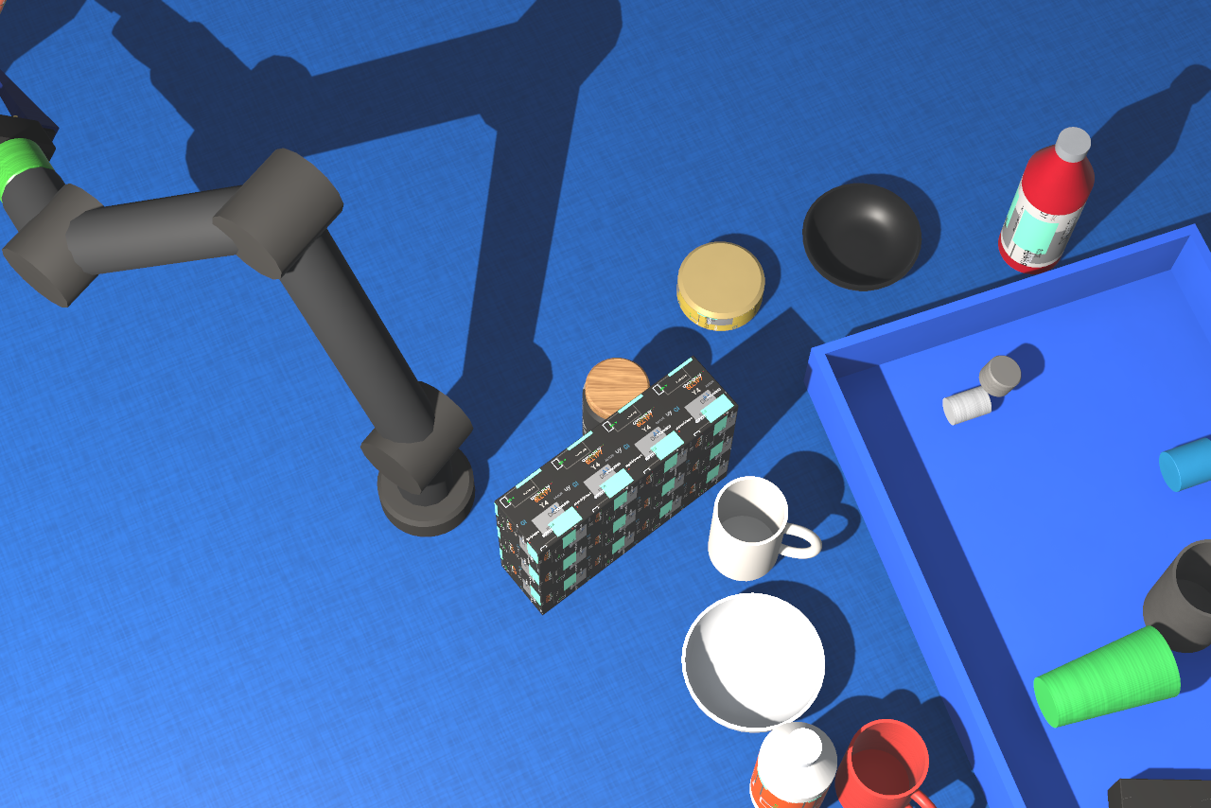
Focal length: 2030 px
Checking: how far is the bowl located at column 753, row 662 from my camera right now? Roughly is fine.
about 1.9 meters

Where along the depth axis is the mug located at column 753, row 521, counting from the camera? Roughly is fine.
about 1.9 meters

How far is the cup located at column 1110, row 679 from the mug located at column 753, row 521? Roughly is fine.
about 0.4 meters

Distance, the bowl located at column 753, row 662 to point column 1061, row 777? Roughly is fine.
about 0.3 meters

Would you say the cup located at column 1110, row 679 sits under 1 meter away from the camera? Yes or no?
no

